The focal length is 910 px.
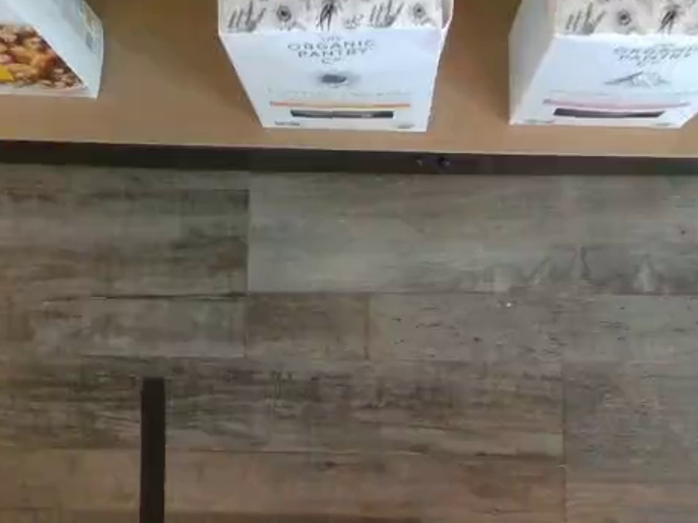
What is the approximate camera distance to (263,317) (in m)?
0.721

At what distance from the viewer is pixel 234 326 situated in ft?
2.366

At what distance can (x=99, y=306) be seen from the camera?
72.8 cm

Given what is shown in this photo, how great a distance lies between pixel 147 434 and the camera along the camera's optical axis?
712 millimetres

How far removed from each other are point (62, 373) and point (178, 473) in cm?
12.1

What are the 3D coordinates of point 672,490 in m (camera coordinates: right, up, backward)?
(0.244, -0.172, -0.689)

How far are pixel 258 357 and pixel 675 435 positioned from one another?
32.5cm

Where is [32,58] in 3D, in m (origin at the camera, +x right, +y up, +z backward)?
(-0.203, 0.130, -0.593)

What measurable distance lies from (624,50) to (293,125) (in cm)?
24.4

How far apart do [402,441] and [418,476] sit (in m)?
0.029

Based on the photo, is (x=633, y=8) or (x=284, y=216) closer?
(x=633, y=8)

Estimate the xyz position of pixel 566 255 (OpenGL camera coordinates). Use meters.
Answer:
(0.171, 0.005, -0.720)

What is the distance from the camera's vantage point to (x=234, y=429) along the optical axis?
709mm

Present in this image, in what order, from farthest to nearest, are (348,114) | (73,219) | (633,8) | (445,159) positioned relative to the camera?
(73,219) → (445,159) → (348,114) → (633,8)

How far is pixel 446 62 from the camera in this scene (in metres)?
0.671

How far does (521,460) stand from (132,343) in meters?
0.316

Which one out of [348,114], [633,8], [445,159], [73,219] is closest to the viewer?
[633,8]

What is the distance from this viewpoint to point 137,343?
722mm

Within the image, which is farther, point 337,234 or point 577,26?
point 337,234

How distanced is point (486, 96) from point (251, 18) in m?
0.233

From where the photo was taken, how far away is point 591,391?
2.303 ft

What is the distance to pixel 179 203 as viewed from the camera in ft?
2.421
